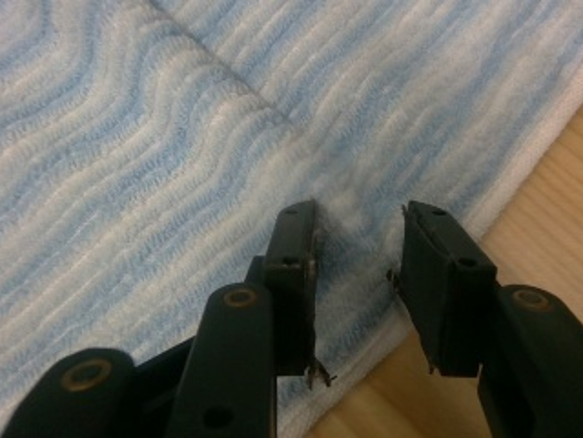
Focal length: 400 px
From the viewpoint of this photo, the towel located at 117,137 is 117 millimeters away.
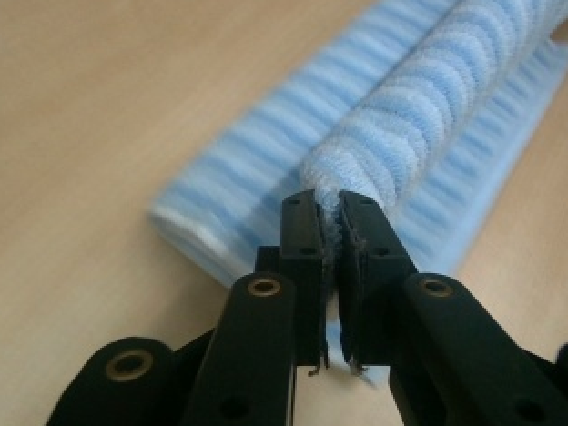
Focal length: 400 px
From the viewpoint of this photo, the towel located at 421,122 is 155 millimeters away.
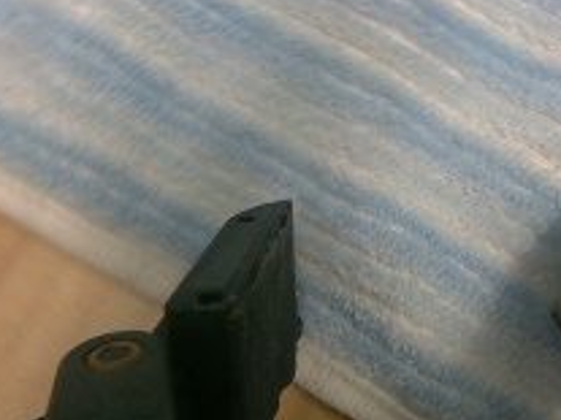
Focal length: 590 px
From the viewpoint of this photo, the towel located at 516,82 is 117 millimeters away.
